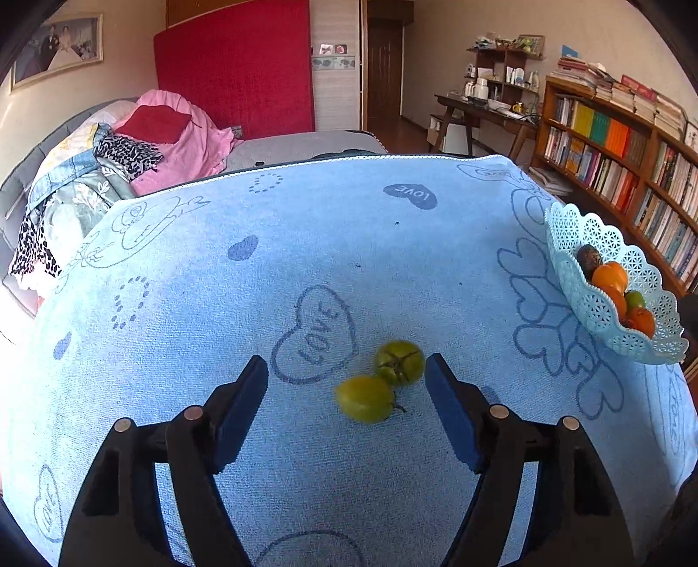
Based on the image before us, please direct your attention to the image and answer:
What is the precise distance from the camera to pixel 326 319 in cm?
19.2

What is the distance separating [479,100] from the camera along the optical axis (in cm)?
143.1

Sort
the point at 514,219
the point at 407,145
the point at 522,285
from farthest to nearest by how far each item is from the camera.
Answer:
1. the point at 407,145
2. the point at 514,219
3. the point at 522,285

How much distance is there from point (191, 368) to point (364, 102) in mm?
3414

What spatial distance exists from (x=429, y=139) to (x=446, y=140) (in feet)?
1.183

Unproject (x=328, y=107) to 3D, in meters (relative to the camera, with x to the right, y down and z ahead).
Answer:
(-0.205, -2.089, 2.597)

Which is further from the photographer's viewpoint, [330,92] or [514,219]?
[330,92]

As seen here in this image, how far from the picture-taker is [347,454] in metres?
0.127

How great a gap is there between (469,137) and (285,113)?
6.291 feet

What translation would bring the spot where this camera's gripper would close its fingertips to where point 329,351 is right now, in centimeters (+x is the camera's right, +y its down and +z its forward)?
(-1.1, 0.7, 4.3)

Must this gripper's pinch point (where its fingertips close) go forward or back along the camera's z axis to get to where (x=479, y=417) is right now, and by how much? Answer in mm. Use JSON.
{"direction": "back", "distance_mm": 61}

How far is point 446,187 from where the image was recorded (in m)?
0.340

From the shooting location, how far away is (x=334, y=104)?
2599mm

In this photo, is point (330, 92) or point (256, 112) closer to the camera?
point (256, 112)

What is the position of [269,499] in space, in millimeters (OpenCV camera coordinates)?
(-41, 113, 107)

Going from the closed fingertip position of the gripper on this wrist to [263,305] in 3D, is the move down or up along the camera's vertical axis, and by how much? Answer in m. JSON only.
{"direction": "up", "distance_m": 0.022}

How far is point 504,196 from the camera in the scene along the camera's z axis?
1.051ft

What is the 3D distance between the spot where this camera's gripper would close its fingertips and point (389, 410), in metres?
0.038

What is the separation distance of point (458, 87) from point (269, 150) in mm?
2416

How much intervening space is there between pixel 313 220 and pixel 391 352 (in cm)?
18.5

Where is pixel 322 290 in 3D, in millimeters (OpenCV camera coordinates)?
(-19, 2, 212)

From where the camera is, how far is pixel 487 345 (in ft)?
0.566

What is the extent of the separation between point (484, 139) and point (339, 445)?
2.844 meters

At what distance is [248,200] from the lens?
0.319m

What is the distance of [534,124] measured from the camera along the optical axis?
1.158 meters

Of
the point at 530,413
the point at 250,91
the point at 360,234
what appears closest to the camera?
the point at 530,413
